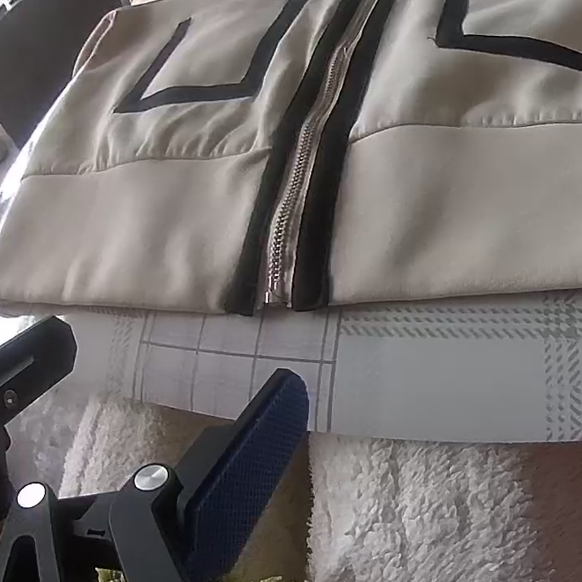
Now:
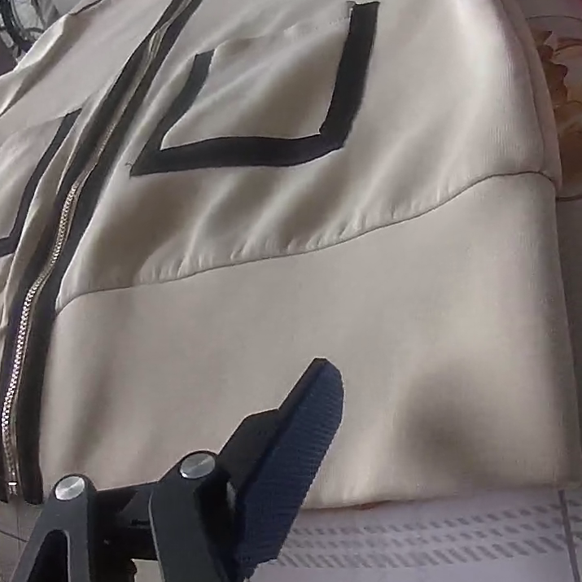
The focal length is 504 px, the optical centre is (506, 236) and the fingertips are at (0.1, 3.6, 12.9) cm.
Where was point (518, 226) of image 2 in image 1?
out of view
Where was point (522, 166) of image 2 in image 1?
out of view
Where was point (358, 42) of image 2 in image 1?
out of view
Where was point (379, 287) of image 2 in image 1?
out of view
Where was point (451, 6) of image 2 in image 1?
out of view
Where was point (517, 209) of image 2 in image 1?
out of view
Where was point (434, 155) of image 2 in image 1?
out of view
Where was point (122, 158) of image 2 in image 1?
[404, 35]
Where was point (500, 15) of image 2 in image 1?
out of view
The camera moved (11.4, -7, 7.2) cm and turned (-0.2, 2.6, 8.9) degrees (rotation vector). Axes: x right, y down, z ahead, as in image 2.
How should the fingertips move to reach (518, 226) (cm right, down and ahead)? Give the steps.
Same point in image 1: out of view, so can't triangulate
Depth by eye ~ 14.1 cm
Right of the camera = (x - centre x) * depth / focal length = (518 - 506) * 14.1 / 504 = 0.3 cm
Down from the camera = (y - centre y) * depth / focal length = (226 - 236) * 14.1 / 504 = -0.3 cm
From the fingertips = (right, down, depth) - fingertips = (0.3, -0.3, 14.1) - (0.1, 3.6, 12.9) = (0.2, -3.9, 1.2) cm
Would closing now pinch that exact spot? no
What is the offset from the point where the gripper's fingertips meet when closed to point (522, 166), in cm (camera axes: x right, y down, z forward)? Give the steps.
Same point in image 1: out of view, so can't triangulate
Depth by eye ~ 14.9 cm
Right of the camera = (x - centre x) * depth / focal length = (522 - 506) * 14.9 / 504 = 0.5 cm
Down from the camera = (y - centre y) * depth / focal length = (166 - 236) * 14.9 / 504 = -2.1 cm
From the fingertips = (right, down, depth) - fingertips = (0.5, -2.1, 14.9) - (0.1, 3.6, 12.9) = (0.4, -5.7, 2.0) cm
Would closing now pinch that exact spot? no
